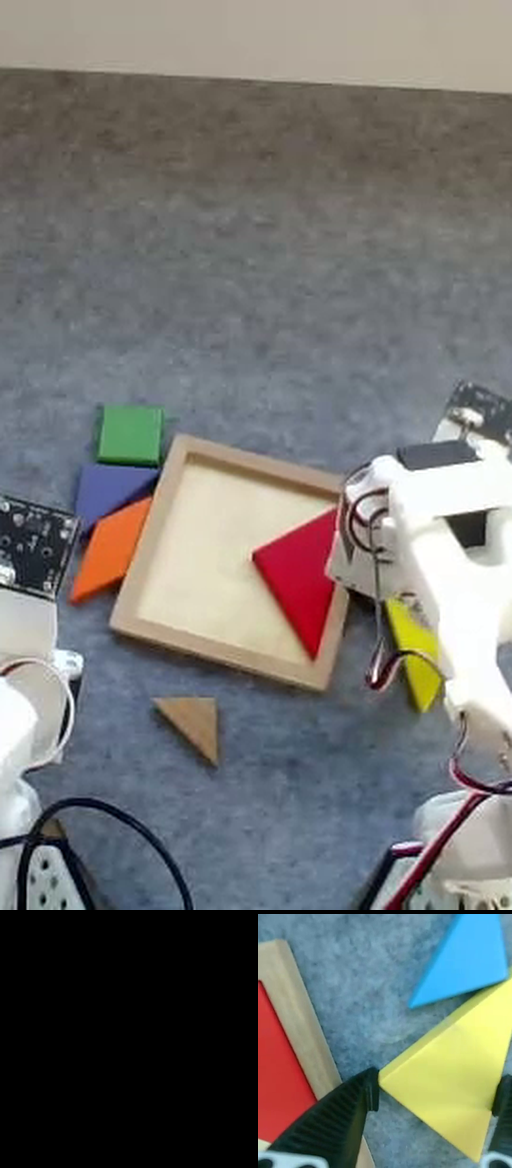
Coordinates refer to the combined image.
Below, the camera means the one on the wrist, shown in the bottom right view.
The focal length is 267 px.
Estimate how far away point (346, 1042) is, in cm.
10.7
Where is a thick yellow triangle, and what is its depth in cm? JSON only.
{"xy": [455, 1079], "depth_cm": 10.5}
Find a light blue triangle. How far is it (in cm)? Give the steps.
Pixel: (467, 948)
Endpoints: (442, 940), (507, 975)
Size in the image = sqrt((507 - 442)**2 + (975 - 940)**2) = 74 px
Actual size ~ 2.4 cm
Distance from the camera = focal length * actual size / size in the image = 267 * 2.4 / 74 = 8.7 cm
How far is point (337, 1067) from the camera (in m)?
0.11
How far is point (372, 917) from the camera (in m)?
0.09
